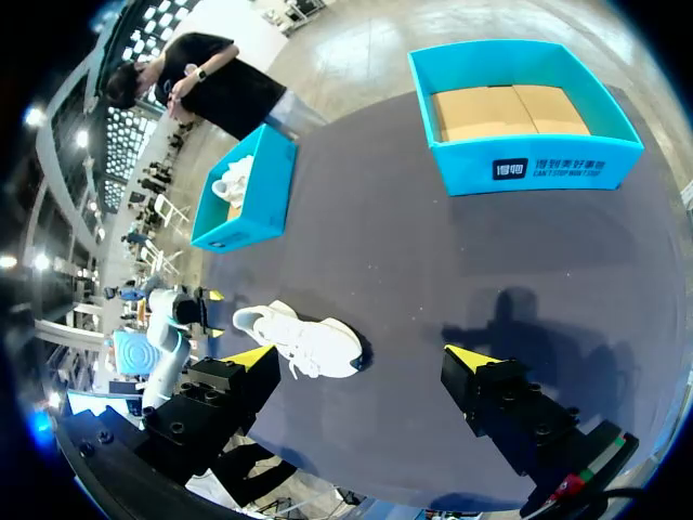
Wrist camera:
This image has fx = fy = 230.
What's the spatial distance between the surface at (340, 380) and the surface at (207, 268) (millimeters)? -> The 3D distance between the surface at (340, 380) and the surface at (207, 268) comes to 751 mm.
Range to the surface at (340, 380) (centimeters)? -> The camera sees the surface at (340, 380) at a depth of 41.1 cm.
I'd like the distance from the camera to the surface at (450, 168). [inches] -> From the viewpoint of this photo, the surface at (450, 168) is 11.3 in away.
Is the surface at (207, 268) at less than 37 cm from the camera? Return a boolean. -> False
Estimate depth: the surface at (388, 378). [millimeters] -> The depth of the surface at (388, 378) is 367 mm.
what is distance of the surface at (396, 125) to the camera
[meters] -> Looking through the camera, the surface at (396, 125) is about 0.452 m away.
